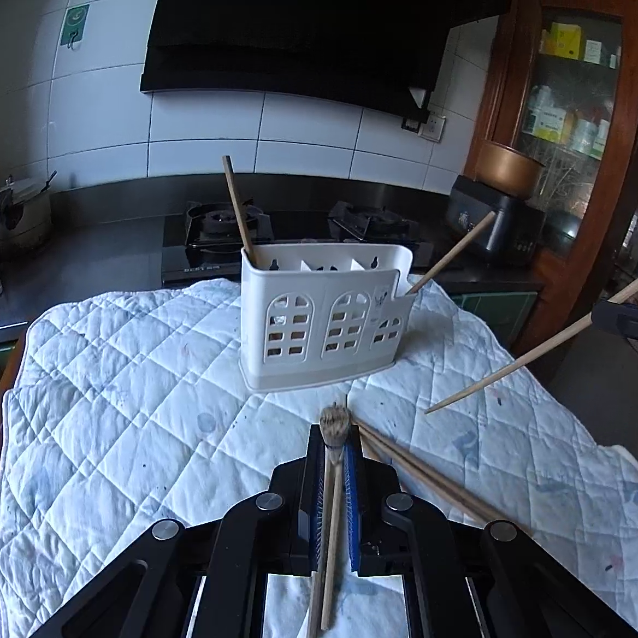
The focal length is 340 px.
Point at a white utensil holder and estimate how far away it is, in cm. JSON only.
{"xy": [324, 311], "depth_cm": 32.0}
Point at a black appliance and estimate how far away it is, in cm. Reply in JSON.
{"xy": [506, 244], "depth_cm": 88.4}
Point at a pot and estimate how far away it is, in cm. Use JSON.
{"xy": [503, 167], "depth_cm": 81.1}
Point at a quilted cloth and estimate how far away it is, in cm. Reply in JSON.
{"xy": [133, 419], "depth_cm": 29.2}
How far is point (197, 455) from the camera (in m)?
0.279
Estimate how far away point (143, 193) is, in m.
0.773
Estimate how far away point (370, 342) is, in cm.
38.1
